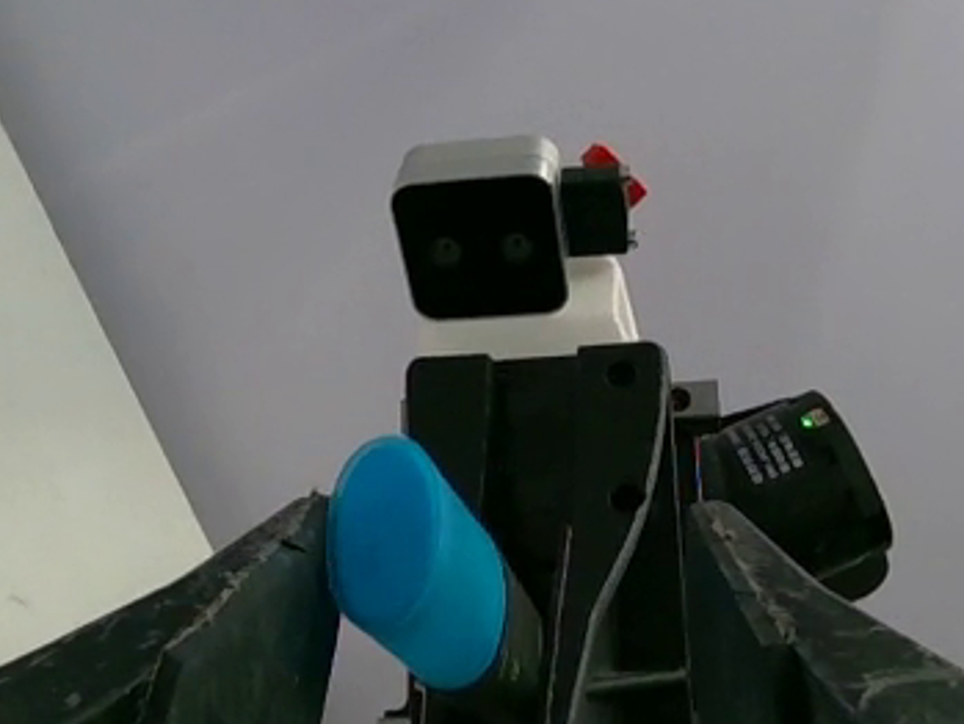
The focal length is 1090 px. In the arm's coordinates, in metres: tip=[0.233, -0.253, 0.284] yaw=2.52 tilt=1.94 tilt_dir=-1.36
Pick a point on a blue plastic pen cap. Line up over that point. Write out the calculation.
Blue plastic pen cap: at (418, 576)
Where the gripper would land: (476, 539)
Offset right in the image ≈ 0.000 m
Offset up in the image ≈ -0.017 m
Image right, in the arm's axes = (cos(yaw), sin(yaw)) = (cos(2.52), sin(2.52)) = (-0.813, 0.582)
Image up, in the arm's axes = (-sin(yaw), cos(yaw)) = (-0.582, -0.813)
Move = offset right · image right + offset up · image up = 0.000 · (-0.813, 0.582) + (-0.017) · (-0.582, -0.813) = (0.010, 0.014) m
New position = tip + move = (0.233, -0.253) + (0.010, 0.014) = (0.243, -0.239) m
Length of the move = √(0.010² + 0.014²) = 0.017 m
Lined up before moving (within 0.02 m)? 0.017 < 0.02, so yes
